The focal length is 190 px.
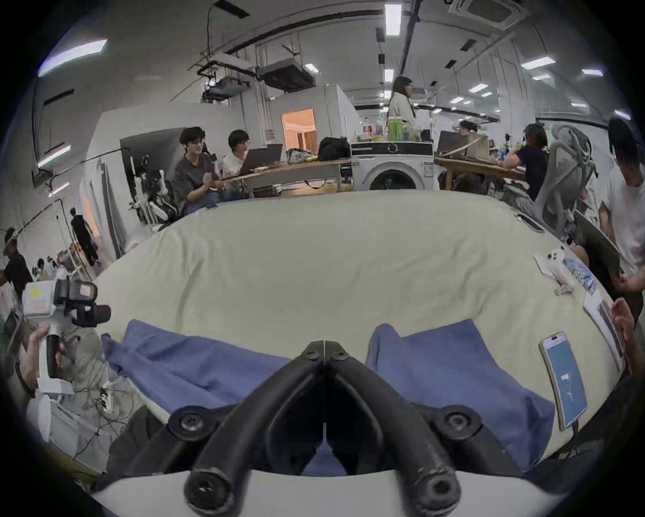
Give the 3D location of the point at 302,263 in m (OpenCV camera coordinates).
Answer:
(-0.043, 0.010, 0.409)

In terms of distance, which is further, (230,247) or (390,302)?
(230,247)

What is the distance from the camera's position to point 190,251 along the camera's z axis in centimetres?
55.3

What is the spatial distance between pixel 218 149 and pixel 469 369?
6.27 m

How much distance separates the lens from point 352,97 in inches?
231.88

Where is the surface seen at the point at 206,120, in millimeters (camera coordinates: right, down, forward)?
(-3250, -3866, 3790)

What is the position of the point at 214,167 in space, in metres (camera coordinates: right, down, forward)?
(-1.013, -0.855, 1.491)

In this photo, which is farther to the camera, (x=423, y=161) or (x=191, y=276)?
(x=423, y=161)

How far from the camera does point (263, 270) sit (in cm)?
40.3

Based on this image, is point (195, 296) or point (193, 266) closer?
point (195, 296)

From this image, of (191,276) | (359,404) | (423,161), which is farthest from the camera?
(423,161)

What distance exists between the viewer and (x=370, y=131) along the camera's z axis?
4.582 feet

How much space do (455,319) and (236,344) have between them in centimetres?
31.8

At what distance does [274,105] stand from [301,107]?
0.91m

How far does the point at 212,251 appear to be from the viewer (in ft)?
1.73

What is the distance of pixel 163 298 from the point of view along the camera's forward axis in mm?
346

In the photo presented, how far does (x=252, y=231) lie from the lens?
627 millimetres

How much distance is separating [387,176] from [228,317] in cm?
132.9

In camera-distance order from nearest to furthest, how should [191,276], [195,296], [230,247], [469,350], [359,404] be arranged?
[359,404], [469,350], [195,296], [191,276], [230,247]

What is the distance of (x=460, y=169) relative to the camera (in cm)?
102.1

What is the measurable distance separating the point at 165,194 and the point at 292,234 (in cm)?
330.4

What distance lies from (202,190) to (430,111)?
8.49 meters

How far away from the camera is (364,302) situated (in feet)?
0.95
